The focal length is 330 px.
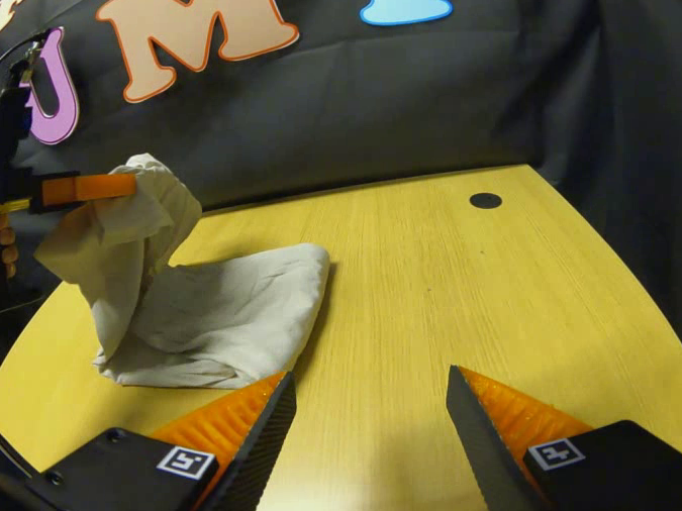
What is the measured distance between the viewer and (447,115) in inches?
20.26

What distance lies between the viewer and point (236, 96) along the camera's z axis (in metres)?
0.527

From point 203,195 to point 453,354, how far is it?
645mm

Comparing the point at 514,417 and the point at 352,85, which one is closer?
the point at 514,417

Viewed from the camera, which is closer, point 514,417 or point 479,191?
point 514,417

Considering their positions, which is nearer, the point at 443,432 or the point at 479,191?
the point at 443,432

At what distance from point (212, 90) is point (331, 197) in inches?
13.80

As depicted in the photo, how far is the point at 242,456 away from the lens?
0.080 metres

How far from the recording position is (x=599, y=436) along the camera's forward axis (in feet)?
0.193

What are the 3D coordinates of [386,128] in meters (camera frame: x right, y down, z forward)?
(0.081, -0.264, 0.548)

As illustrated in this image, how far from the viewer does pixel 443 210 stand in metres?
0.503

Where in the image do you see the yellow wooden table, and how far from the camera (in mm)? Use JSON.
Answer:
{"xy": [425, 294], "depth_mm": 368}

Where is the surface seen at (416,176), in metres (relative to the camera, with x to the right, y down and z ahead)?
(0.153, -0.183, 0.628)

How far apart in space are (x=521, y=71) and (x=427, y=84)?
185 millimetres

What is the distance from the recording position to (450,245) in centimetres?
42.6

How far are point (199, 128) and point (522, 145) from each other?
2.147 feet

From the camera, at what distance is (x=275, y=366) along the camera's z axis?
285 mm

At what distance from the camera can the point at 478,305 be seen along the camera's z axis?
330mm
